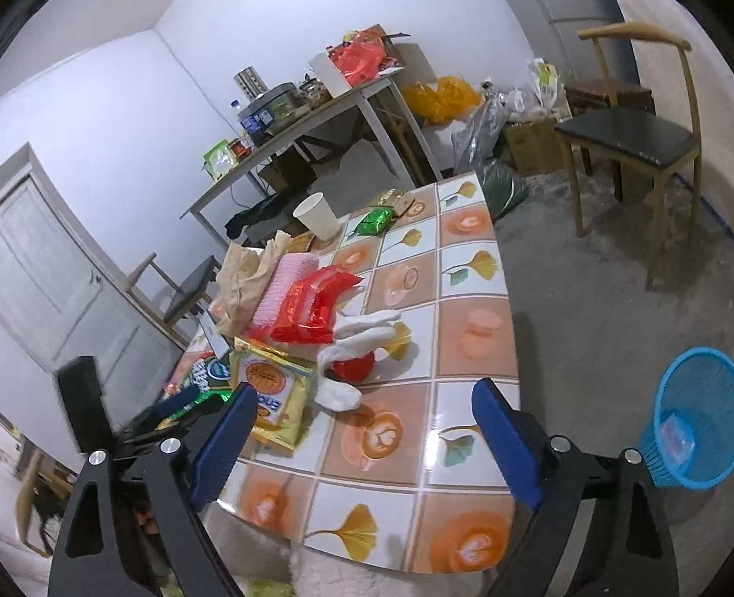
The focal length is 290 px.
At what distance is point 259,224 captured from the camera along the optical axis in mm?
1513

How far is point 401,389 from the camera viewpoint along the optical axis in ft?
0.844

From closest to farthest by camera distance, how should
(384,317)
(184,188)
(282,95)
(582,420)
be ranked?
(384,317) → (582,420) → (282,95) → (184,188)

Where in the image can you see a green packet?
(375, 221)

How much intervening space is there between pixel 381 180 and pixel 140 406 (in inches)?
87.12

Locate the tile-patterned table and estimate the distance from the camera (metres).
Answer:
(475, 326), 0.274 metres

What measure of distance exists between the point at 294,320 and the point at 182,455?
0.209 meters

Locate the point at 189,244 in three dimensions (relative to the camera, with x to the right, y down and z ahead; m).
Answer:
(-1.272, -0.395, 1.821)

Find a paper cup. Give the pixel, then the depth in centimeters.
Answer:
(318, 216), 56.3 centimeters

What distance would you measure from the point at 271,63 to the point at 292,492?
2.774 meters

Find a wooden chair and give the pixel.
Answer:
[628, 135]

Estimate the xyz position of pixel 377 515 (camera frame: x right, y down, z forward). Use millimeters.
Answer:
(8, 165, 180)

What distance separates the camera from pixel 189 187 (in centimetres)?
187.6

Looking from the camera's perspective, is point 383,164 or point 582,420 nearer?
point 582,420

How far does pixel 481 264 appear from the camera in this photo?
0.332 m

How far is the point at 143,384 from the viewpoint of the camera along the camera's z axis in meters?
1.604

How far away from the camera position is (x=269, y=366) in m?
0.289

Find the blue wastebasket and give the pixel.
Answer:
(690, 374)

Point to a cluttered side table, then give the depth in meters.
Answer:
(289,130), 0.903 meters

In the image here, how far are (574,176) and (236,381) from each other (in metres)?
1.047

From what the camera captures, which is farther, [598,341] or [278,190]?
[278,190]

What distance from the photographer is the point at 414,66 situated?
1.665 meters

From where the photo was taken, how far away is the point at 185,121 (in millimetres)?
1845
